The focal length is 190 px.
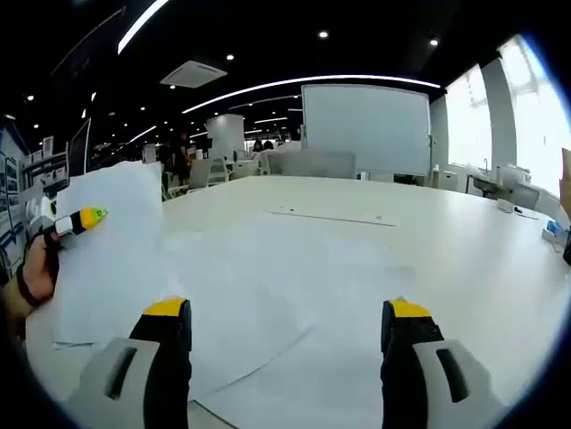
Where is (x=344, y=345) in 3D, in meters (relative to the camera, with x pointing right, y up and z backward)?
(0.046, -0.102, -0.118)

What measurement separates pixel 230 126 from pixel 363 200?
488.6cm

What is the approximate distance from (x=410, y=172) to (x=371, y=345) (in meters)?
1.309

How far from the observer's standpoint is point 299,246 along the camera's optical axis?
0.285 meters

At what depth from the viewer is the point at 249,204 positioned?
52.8cm

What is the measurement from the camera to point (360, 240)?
0.290 meters

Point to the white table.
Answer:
(467, 243)

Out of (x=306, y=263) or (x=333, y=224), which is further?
(x=333, y=224)

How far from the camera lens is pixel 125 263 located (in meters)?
0.223

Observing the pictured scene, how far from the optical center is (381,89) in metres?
0.961

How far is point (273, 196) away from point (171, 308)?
1.765 ft

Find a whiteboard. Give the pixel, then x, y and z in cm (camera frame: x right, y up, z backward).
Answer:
[366,130], at (52.9, 55.1, -107.9)

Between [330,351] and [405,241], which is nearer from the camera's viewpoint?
[330,351]

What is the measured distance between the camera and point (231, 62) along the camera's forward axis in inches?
103.05

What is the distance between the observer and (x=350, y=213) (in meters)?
0.420

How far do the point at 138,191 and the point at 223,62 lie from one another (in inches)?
142.10

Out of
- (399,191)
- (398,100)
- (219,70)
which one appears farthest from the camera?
(219,70)

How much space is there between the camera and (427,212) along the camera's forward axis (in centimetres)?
40.8

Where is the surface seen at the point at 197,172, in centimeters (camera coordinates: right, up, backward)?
(-115.9, 54.8, -226.9)
